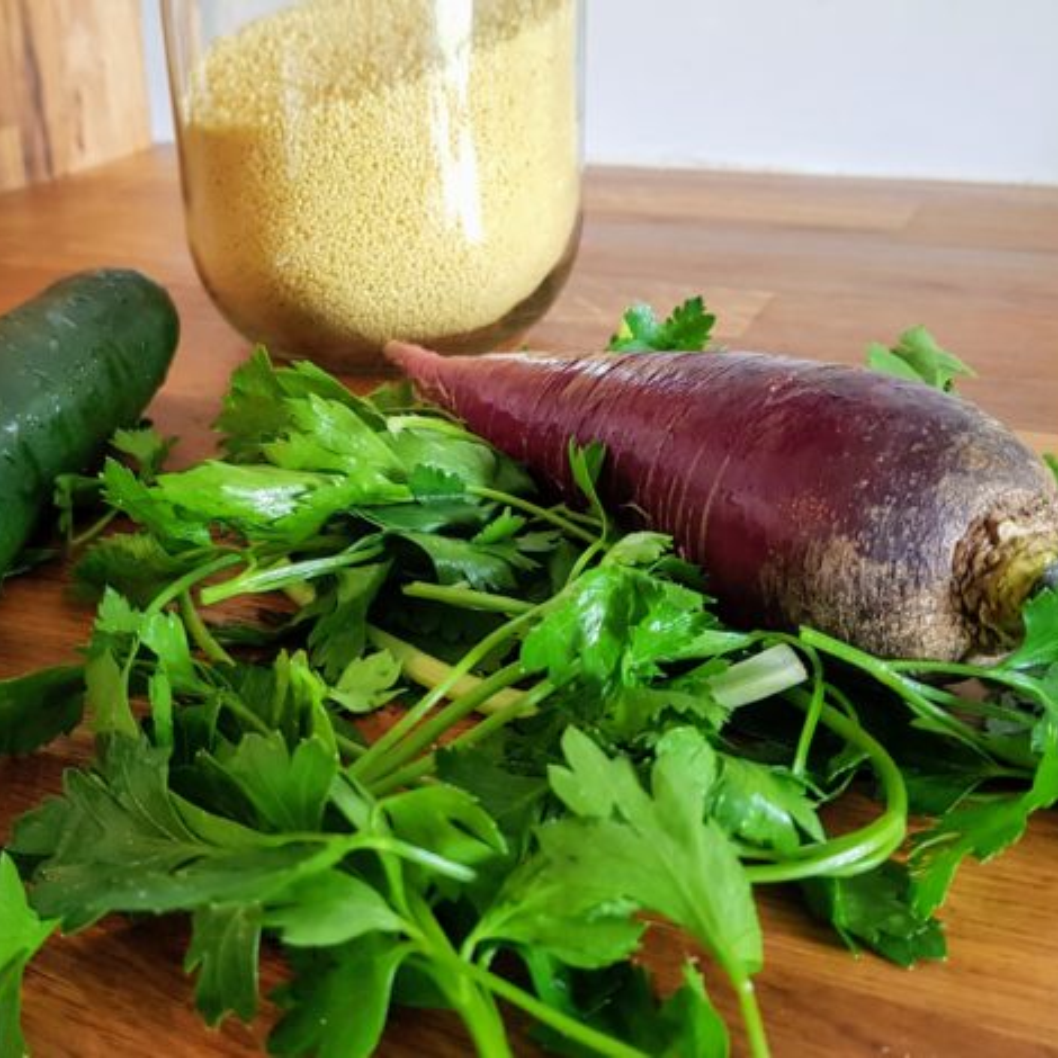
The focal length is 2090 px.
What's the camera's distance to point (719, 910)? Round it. 34 cm
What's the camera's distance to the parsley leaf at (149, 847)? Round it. 36 cm
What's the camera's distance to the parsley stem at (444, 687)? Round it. 41 cm
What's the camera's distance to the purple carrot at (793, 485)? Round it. 43 cm
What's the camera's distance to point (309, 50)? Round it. 58 cm
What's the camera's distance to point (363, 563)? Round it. 47 cm
